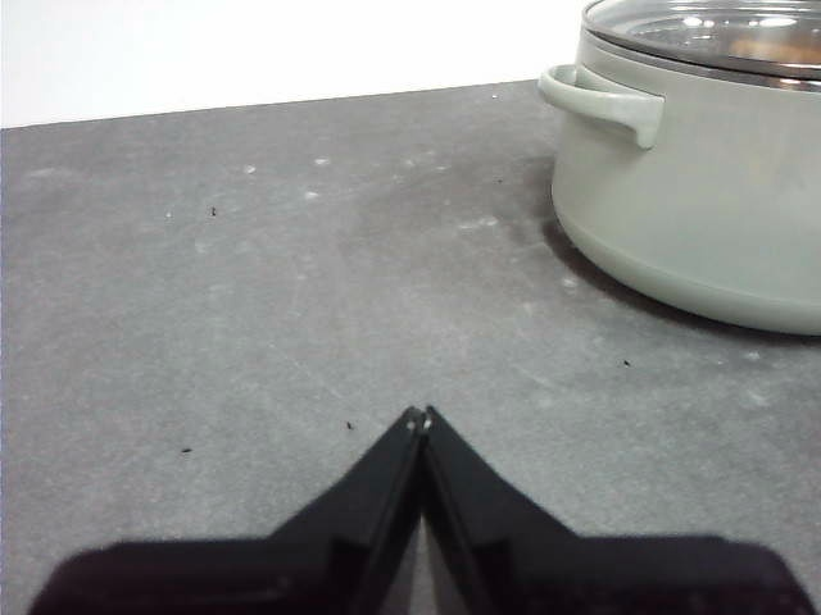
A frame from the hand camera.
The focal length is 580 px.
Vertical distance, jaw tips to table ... 4.0 inches
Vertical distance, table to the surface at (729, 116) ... 4.7 inches
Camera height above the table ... 8.0 inches
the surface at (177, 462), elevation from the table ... 0.0 inches
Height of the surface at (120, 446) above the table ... 0.0 inches
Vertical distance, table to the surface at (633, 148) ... 3.7 inches
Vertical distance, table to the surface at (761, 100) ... 5.0 inches
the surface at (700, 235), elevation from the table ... 2.4 inches
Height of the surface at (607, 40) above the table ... 5.4 inches
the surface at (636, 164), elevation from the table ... 3.4 inches
